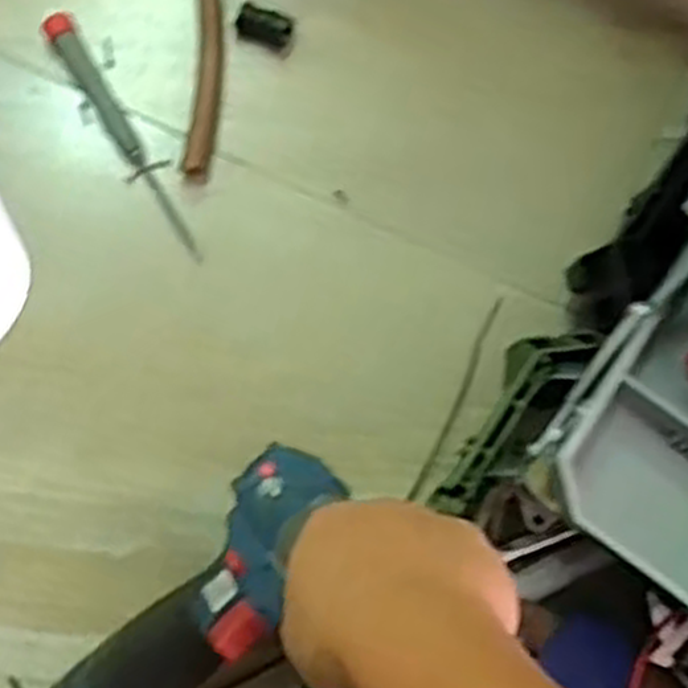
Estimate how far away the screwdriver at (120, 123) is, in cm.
62.3
